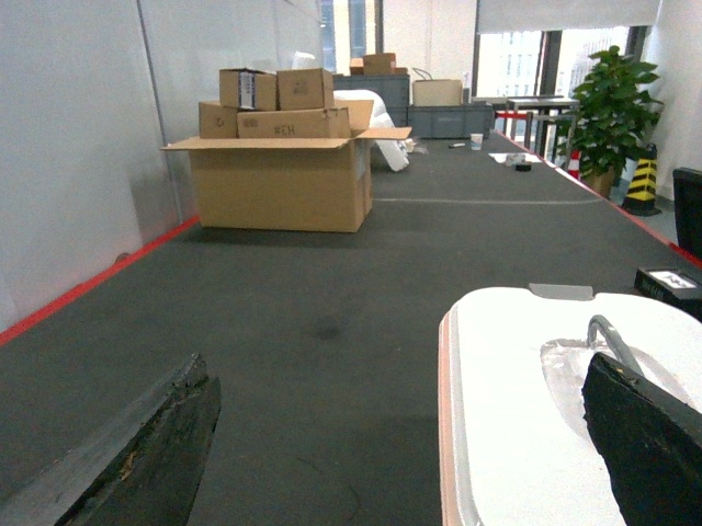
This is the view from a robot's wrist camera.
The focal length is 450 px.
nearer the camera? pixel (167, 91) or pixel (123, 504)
Pixel (123, 504).
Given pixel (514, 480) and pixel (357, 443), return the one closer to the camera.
Pixel (514, 480).
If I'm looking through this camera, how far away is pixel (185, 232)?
Roughly 1244 mm.
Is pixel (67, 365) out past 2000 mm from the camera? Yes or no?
No.
